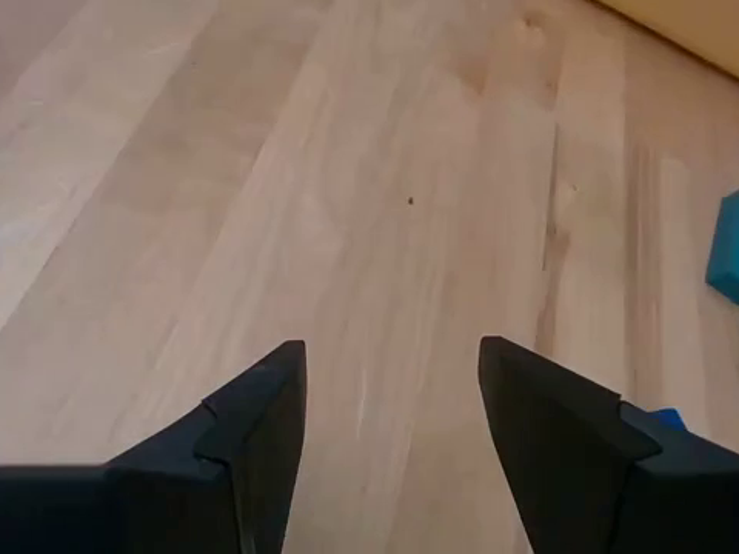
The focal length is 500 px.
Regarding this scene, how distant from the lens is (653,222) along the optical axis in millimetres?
280

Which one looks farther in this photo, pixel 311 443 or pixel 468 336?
pixel 468 336

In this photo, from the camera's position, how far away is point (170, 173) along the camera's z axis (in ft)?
0.621

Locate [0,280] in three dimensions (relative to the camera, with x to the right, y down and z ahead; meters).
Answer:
(-0.118, 0.001, 0.152)

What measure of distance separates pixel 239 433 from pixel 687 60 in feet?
1.412

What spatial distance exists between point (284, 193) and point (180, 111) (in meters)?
0.055

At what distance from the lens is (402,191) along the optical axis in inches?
8.90

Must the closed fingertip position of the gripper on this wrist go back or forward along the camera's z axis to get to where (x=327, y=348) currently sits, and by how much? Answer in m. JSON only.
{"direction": "forward", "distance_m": 0.073}

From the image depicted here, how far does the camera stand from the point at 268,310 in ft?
0.593

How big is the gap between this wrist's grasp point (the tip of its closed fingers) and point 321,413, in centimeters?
7.1

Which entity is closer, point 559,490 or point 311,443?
point 559,490

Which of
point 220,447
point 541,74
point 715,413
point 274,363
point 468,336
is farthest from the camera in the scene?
point 541,74

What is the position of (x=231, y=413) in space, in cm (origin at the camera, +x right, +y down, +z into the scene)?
(-2.0, 2.0, 7.0)

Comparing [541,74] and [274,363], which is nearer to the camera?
[274,363]

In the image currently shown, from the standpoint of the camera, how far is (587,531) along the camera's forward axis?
6.8 cm

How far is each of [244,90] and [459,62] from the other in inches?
4.98

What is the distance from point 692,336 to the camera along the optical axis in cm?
25.3

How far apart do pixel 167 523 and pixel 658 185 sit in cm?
32.1

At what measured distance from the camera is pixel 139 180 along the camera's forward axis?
18.3cm

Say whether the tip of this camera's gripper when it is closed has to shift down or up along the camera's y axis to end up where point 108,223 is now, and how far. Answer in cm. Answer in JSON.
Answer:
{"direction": "up", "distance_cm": 3.9}

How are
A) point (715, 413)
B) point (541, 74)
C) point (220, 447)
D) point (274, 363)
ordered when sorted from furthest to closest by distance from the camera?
1. point (541, 74)
2. point (715, 413)
3. point (274, 363)
4. point (220, 447)

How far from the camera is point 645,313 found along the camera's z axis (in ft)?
0.816

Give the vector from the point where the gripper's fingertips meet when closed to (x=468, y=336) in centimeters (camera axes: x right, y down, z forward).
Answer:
(3.6, 0.4, 9.7)

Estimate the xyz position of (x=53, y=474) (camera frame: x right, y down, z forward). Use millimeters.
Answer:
(-23, 14, 34)

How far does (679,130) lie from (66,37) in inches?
13.72

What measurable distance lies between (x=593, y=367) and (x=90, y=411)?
199 millimetres

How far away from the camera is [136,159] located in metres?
0.187
